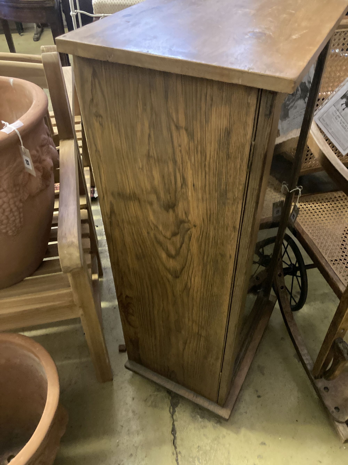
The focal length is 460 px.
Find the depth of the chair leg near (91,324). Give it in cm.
114.2 cm
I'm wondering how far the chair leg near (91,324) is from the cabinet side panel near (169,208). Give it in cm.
41.4 cm
